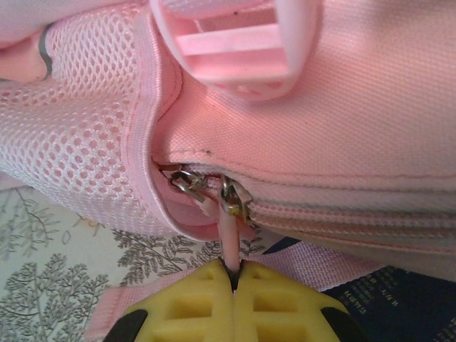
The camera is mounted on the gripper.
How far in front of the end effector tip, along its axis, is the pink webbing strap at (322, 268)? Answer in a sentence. Only counting the approach direction, the pink webbing strap at (322, 268) is forward of the fingertip plane by 19 mm.
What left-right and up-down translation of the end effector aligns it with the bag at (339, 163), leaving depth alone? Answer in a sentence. Pointing the fingers straight at the bag calls for a shift of 25 mm to the right and 45 mm up.
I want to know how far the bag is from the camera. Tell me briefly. The bag sits 66 mm from the camera.
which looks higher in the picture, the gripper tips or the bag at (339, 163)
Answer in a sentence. The bag at (339, 163) is higher in the picture.
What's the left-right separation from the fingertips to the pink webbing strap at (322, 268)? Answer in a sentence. The sideways correction needed to align the end effector with the pink webbing strap at (322, 268) is 38 mm to the right.
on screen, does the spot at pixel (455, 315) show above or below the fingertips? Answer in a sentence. The spot at pixel (455, 315) appears below the fingertips in the photo.
